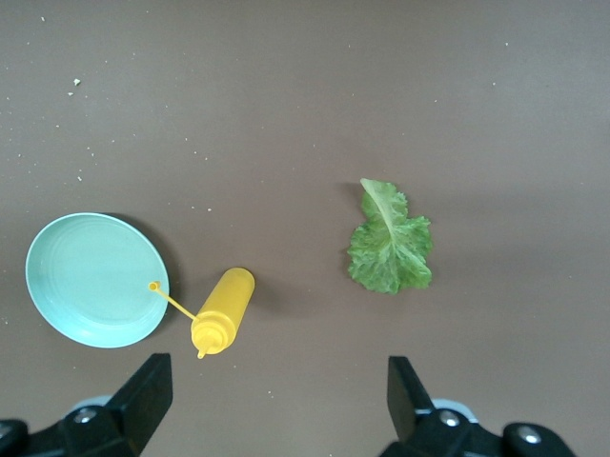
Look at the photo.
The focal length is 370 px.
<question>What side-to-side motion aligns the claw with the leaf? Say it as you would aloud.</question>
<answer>right twelve centimetres</answer>
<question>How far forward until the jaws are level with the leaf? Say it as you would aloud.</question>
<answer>thirty-two centimetres</answer>
